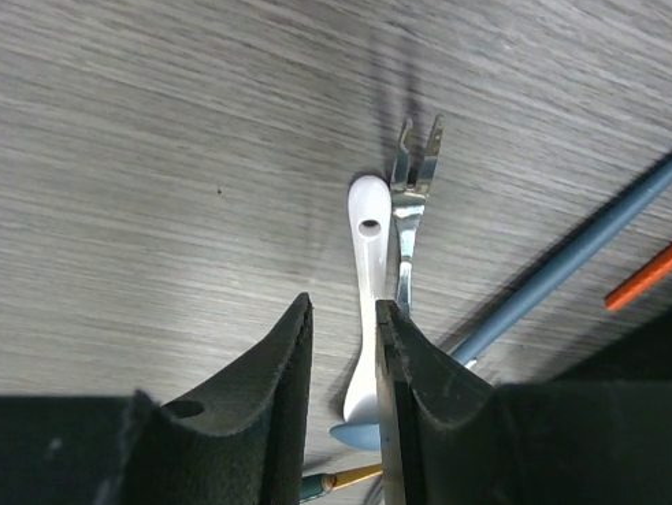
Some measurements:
nearest pick (the spot at pixel x=75, y=270, the spot at pixel x=33, y=43): The spot at pixel x=33, y=43.
the spot at pixel x=309, y=457 depth value: 27 cm.
the spot at pixel x=132, y=305 distance from lens: 16 cm.
the spot at pixel x=531, y=81 range from camera: 11 cm.
distance camera to the spot at pixel x=240, y=40: 10 cm.
the spot at pixel x=158, y=333 depth (from camera): 18 cm.
